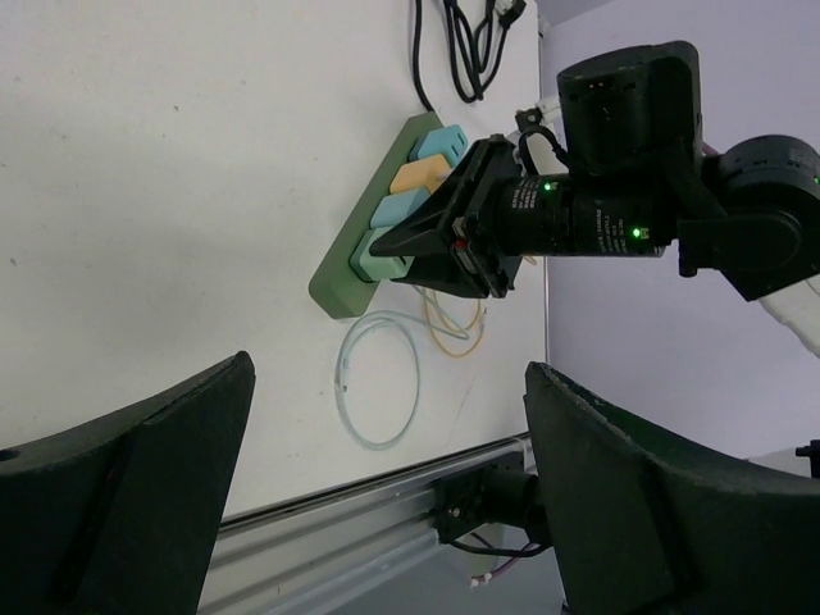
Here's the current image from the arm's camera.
The scene depth at the teal plug seen at 372,268 is 40.9 cm.
The scene depth at the green power strip is 40.9 cm.
To line the gripper up with the teal plug seen at 372,268, it needs to move 2.6 cm left.
